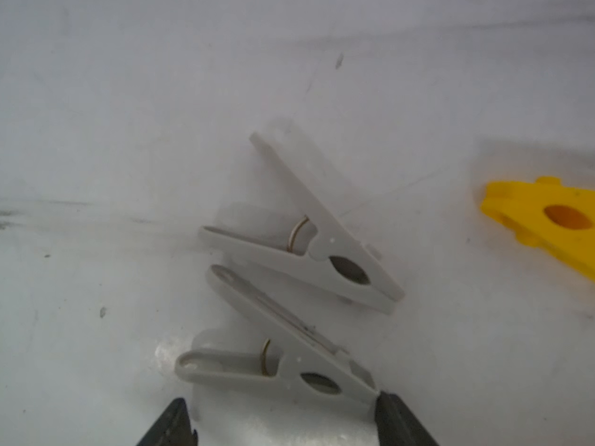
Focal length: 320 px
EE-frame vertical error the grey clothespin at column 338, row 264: Up: 1.5 inches.
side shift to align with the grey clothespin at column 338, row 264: Right: 0.7 inches.
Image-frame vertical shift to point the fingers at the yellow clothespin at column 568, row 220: Up.
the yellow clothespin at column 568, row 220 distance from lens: 3.2 inches.
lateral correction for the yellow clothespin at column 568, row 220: Right.
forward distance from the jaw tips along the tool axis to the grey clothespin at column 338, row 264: 0.6 inches.
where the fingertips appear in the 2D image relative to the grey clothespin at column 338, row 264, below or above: Below.
